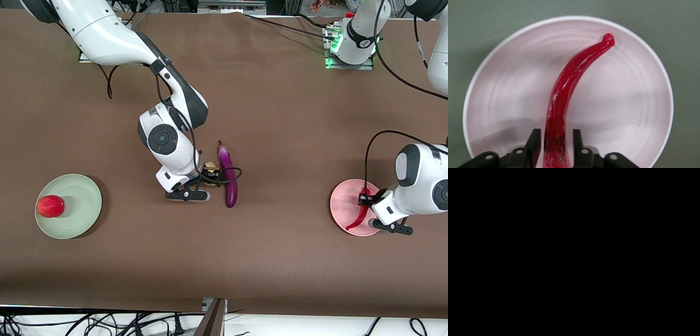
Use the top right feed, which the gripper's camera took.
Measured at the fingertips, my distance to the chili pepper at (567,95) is 4.5 centimetres.
